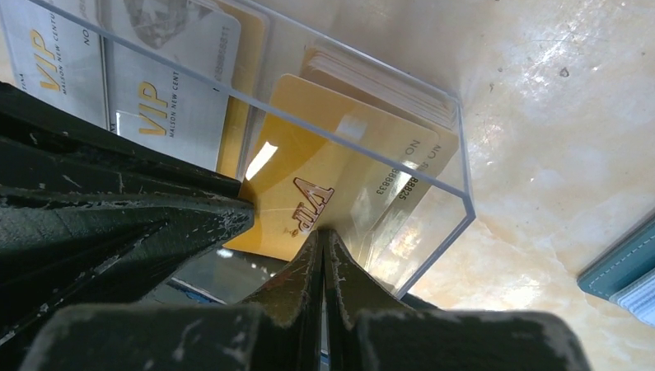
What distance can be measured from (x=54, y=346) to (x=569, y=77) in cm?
14.7

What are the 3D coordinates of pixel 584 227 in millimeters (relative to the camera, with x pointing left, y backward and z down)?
(-110, -149, 18)

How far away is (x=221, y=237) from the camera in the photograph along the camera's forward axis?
129mm

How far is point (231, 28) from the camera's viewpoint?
12.5 cm

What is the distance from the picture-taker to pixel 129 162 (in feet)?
0.331

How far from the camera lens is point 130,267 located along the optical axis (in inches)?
4.33

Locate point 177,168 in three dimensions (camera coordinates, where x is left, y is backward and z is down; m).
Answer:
(0.048, -0.114, -0.005)

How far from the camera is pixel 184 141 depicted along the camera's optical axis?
15.8cm

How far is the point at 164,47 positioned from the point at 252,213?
7.0cm

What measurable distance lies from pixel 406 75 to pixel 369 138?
0.112 feet

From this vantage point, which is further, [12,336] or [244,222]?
[244,222]

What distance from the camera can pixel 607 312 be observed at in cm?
17.1

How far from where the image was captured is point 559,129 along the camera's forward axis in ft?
0.423

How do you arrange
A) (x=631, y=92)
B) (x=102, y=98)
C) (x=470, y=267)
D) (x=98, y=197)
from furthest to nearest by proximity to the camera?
(x=470, y=267), (x=102, y=98), (x=631, y=92), (x=98, y=197)

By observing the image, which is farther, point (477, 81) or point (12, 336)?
point (477, 81)

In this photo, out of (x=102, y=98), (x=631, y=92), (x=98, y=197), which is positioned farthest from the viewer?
(x=102, y=98)

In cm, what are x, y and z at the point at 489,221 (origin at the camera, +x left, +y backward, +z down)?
(-7.4, -16.0, 1.6)

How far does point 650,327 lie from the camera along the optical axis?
0.556ft

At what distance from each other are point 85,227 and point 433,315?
9.4 centimetres

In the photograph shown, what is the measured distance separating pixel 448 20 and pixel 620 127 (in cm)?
7.2

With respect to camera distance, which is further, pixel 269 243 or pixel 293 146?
pixel 269 243

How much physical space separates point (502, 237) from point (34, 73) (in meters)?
0.222

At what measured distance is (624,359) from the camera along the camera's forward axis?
186mm
